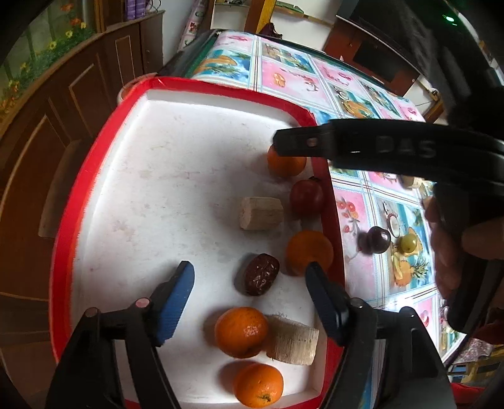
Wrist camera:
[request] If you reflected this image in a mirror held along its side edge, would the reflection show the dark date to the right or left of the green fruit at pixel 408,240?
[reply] Right.
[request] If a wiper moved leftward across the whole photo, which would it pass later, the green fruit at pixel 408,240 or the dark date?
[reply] The dark date.
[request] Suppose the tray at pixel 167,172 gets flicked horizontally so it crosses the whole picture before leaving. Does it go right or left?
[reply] Right.
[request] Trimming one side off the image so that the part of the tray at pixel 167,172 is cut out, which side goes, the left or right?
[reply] Left.
